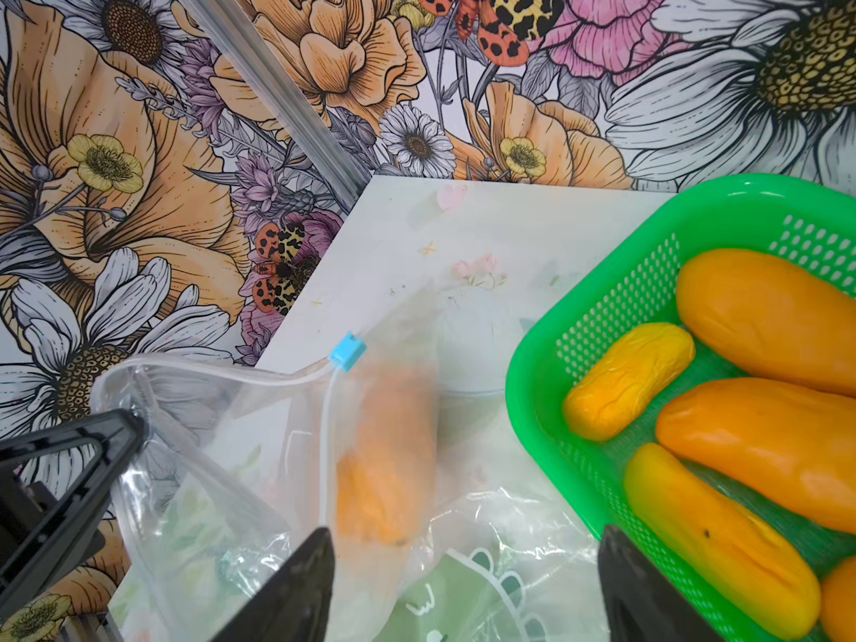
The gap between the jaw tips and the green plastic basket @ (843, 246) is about 32.1 cm.
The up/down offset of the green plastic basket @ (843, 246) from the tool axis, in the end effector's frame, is 2.9 cm up.
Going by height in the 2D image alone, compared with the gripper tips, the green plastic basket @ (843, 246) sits higher.
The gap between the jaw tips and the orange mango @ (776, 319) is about 28.5 cm.
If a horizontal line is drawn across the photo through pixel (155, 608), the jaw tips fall above it.
